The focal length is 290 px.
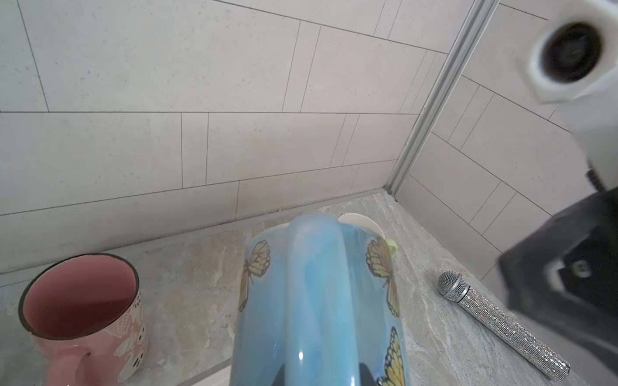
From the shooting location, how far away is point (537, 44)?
0.129 meters

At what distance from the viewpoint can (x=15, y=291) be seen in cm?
36.6

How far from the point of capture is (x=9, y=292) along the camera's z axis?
363mm

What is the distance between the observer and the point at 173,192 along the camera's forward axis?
47.8 cm

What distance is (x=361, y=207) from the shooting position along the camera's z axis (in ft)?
2.224

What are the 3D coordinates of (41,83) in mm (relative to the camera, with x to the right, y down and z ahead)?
(-275, -105, 322)

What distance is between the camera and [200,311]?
0.400m

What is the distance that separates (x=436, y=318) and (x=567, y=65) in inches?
18.17

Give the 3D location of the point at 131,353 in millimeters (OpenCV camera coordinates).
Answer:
(-182, 156, 305)

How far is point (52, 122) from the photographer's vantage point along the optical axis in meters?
0.345

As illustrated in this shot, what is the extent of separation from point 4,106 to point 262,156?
31.2 cm

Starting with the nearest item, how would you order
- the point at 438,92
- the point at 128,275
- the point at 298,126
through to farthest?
the point at 128,275, the point at 298,126, the point at 438,92

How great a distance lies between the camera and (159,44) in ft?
1.166

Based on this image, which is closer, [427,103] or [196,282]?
[196,282]

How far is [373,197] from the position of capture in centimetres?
72.8

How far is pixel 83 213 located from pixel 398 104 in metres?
0.598

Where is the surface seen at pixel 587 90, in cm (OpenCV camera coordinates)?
(11.6, -4.0, 11.8)

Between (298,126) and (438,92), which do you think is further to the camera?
(438,92)

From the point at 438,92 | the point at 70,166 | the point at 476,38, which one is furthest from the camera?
the point at 438,92

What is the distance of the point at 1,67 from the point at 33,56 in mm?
27

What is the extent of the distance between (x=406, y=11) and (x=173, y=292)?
1.837 ft

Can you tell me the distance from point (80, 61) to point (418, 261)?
594 mm

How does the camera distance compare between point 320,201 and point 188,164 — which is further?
point 320,201
